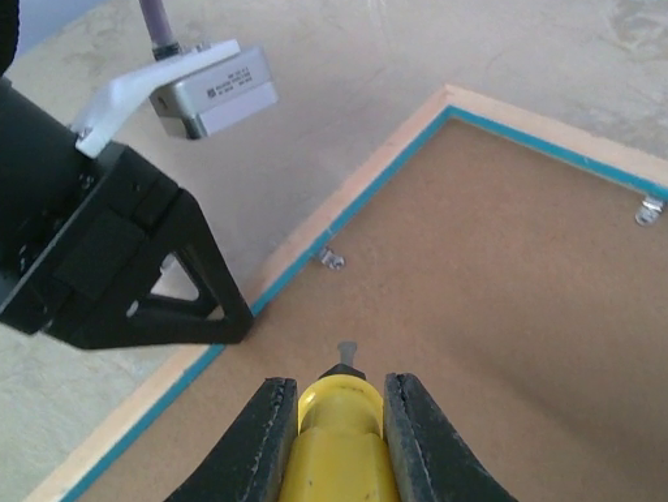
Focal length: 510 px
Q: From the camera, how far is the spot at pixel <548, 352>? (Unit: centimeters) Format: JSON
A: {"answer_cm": 20.9}
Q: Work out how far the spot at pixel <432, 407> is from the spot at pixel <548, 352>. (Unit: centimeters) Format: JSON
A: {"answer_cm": 15.1}
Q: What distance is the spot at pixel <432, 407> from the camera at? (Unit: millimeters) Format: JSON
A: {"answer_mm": 78}
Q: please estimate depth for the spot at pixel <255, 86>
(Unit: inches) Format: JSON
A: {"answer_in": 7.7}
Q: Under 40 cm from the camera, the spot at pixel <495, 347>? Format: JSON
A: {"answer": true}
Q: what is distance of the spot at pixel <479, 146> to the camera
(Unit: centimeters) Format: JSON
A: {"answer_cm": 27.7}
